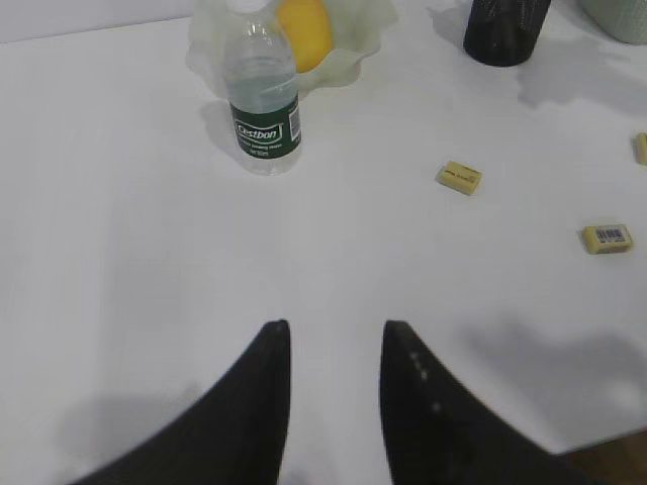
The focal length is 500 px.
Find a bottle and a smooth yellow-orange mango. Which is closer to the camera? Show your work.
Bottle: at (259, 68), depth: about 37.9 cm
Smooth yellow-orange mango: at (304, 19), depth: about 52.0 cm
Comparison: 37.9 < 52.0
Answer: bottle
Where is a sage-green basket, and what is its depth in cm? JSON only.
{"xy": [621, 17], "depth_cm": 55.5}
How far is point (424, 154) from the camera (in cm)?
47.9
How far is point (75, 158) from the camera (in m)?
0.484
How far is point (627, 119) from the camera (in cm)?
50.2
